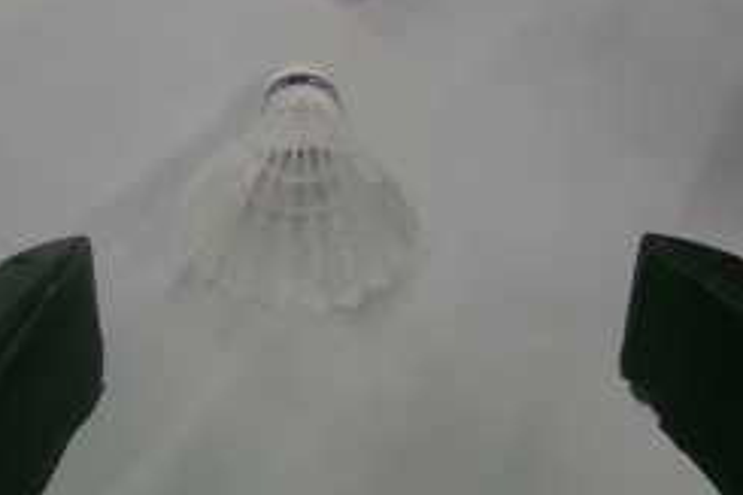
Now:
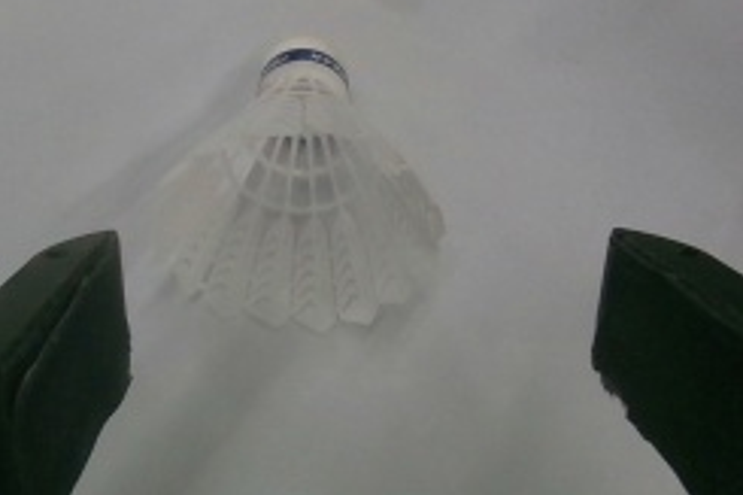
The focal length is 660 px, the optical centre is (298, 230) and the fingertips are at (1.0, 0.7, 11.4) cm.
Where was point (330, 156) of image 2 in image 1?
[324, 166]
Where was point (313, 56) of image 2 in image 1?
[310, 80]
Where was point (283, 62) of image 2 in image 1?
[284, 85]
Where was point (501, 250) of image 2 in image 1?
[471, 246]
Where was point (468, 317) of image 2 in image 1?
[442, 302]
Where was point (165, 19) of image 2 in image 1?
[179, 45]
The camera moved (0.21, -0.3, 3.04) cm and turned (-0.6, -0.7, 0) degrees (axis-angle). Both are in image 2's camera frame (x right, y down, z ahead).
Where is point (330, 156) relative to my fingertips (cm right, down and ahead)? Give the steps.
Same point in image 1: (324, 166)
Lens distortion: small
With the camera's turn undone = (324, 166) rotated by (0.6, 0.7, 0) degrees = (332, 159)
Parallax in y = 159 - 156 = 3 px, too small to triangulate
Depth ≈ 19.5 cm
Right of the camera = (x - centre x) · depth / focal length = (330 - 298) · 19.5 / 660 = 0.9 cm
Down from the camera = (y - centre y) · depth / focal length = (156 - 230) · 19.5 / 660 = -2.2 cm
From the fingertips = (right, down, depth) - fingertips = (0.9, -2.2, 19.5) - (1.0, 0.7, 11.4) = (-0.1, -2.9, 8.1) cm
Would closing now pinch that exact spot? no
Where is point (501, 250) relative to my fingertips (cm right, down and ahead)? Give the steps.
Same point in image 1: (471, 246)
Lens distortion: small
With the camera's turn undone = (471, 246) rotated by (0.6, 0.7, 0) degrees = (480, 239)
Parallax in x = 480 - 501 = -21 px
Pixels from centre = 480 - 298 = 182 px
Depth = (focal length · move right - pixels from centre · move ahead) / parallax = (660 · 0.21 - 182 · 3.04) / (-21) = (138.6 - 553.28) / (-21) = -414.68 / (-21) = 19.7 cm
Right of the camera = (x - centre x) · depth / focal length = (501 - 298) · 19.7 / 660 = 6.1 cm
Down from the camera = (y - centre y) · depth / focal length = (250 - 230) · 19.7 / 660 = 0.6 cm
From the fingertips = (right, down, depth) - fingertips = (6.1, 0.6, 19.7) - (1.0, 0.7, 11.4) = (5.1, -0.1, 8.3) cm
Would closing now pinch that exact spot? no
